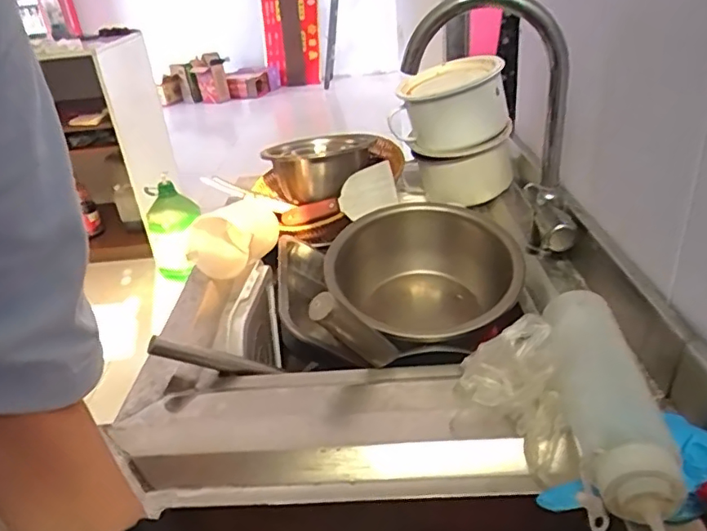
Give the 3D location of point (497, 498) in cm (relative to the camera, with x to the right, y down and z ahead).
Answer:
(12.1, 19.6, 47.5)

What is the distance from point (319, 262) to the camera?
89.8 cm

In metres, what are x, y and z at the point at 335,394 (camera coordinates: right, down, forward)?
(-0.018, 0.129, 0.563)

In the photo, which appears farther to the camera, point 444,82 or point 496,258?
point 444,82

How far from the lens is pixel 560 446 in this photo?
1.555ft

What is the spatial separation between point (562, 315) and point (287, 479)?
0.973 feet

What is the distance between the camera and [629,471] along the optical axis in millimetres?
396

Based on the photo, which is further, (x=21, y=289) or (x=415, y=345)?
(x=415, y=345)

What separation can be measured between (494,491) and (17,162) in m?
0.417

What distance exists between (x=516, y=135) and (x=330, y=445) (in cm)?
73.4

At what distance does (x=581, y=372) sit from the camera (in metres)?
0.480

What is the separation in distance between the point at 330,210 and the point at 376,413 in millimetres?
430

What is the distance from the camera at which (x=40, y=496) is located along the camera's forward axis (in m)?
0.296

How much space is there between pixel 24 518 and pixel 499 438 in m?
0.365

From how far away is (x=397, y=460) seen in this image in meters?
0.496

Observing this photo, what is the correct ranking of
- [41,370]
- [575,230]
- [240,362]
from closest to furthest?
[41,370], [240,362], [575,230]

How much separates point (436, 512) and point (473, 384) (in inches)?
4.70

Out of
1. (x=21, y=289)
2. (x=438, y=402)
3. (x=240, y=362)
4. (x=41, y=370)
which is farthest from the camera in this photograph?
(x=240, y=362)

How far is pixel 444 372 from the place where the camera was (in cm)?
61.0

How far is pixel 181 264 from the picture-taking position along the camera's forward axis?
2.233 meters

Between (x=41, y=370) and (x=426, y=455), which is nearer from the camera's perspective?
(x=41, y=370)

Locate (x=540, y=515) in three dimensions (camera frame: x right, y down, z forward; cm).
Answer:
(15.2, 20.3, 45.9)

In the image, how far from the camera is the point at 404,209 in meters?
0.825
